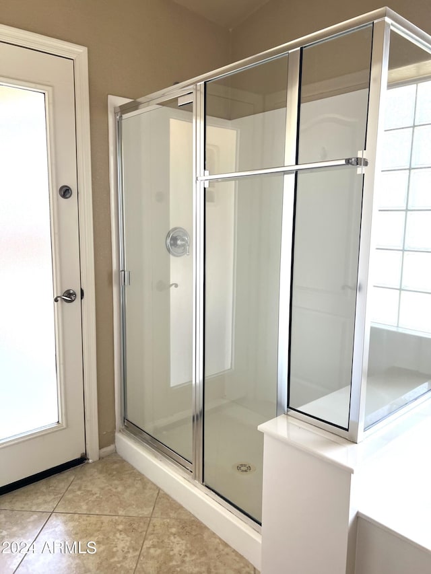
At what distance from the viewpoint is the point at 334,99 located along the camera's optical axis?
158 centimetres

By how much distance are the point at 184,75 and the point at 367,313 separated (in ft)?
6.40

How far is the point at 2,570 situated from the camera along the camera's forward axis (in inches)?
68.0

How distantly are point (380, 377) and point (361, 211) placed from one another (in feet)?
1.87

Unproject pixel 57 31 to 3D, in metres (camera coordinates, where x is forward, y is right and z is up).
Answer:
(2.09, -0.75, 1.21)

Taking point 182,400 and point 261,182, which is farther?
point 182,400

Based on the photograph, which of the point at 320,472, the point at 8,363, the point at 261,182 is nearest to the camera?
the point at 320,472

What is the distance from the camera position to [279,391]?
164 centimetres

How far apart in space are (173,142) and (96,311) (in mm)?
992

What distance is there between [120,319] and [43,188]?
32.2 inches

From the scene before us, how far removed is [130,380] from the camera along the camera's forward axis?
99.7 inches

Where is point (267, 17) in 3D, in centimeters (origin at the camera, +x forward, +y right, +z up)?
(258, 31, 158)

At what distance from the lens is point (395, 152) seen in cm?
141

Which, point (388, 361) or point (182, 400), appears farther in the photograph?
point (182, 400)

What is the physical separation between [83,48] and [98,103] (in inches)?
10.2

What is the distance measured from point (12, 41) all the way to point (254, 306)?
1.62 m

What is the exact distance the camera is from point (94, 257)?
2.38 meters

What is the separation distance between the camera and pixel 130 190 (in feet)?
7.77

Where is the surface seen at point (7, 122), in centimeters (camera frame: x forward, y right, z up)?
(202, -95, 75)

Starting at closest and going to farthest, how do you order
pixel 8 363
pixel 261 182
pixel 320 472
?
pixel 320 472 → pixel 261 182 → pixel 8 363

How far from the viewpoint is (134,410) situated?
2.53 meters

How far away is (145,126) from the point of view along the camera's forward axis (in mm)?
2256

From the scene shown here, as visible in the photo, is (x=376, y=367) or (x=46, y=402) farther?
(x=46, y=402)
